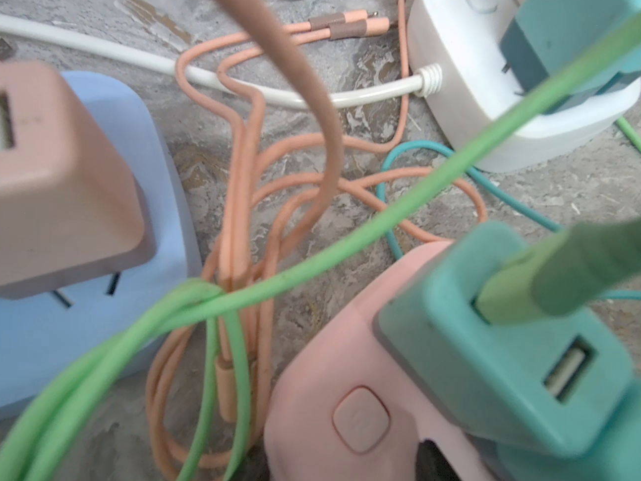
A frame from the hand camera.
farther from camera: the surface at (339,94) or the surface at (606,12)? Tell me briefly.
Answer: The surface at (339,94).
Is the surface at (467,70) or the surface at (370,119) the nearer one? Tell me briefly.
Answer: Going with the surface at (467,70).
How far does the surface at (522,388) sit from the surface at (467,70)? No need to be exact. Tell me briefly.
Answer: Roughly 5 in in a straight line.
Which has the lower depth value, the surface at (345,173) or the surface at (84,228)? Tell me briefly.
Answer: The surface at (84,228), by the look of it.
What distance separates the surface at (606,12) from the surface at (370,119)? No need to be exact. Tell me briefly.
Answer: Roughly 4 in in a straight line.
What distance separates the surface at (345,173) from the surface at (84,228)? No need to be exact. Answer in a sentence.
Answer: I'd say 4 in.
